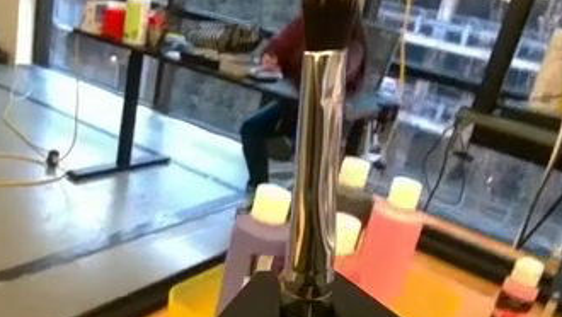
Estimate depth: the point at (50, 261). about 2.07 meters
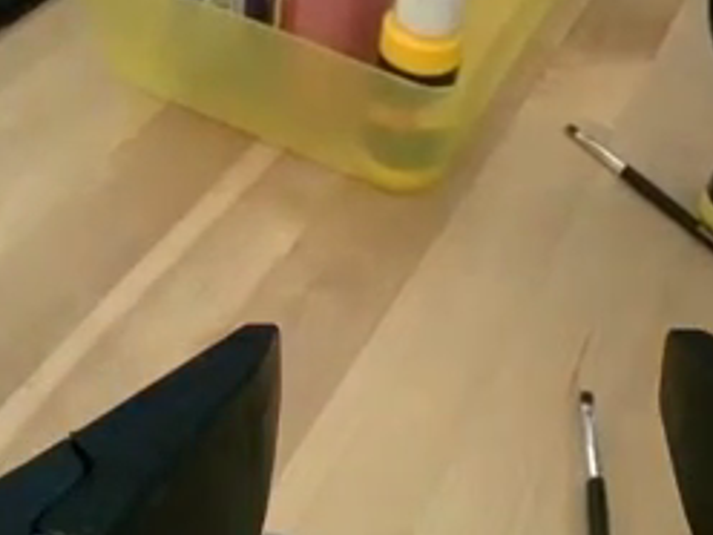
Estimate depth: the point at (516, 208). about 0.41 meters
